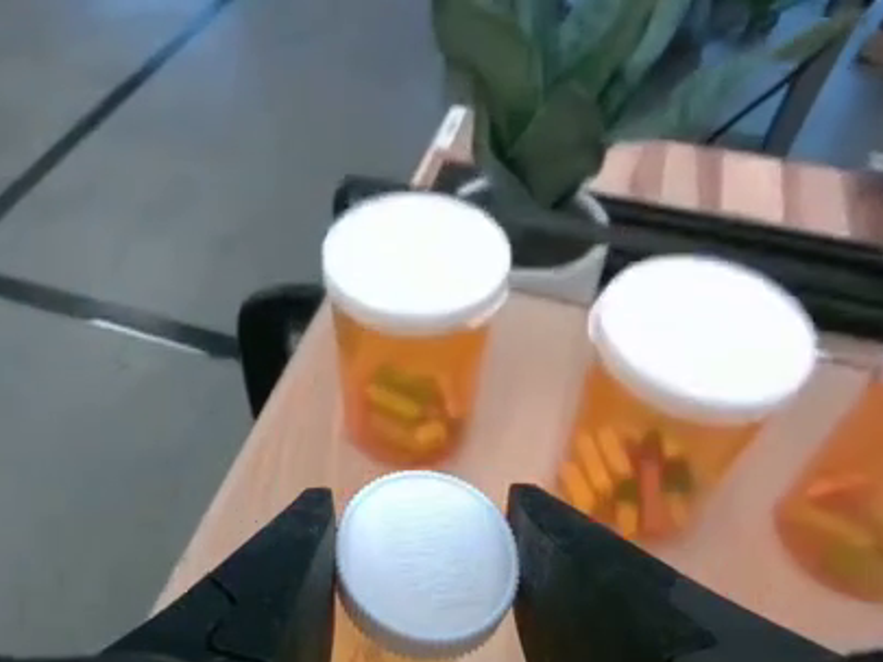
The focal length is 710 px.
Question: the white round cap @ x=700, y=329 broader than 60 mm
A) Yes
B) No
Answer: B

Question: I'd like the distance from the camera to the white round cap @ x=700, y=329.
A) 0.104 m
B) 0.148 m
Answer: B

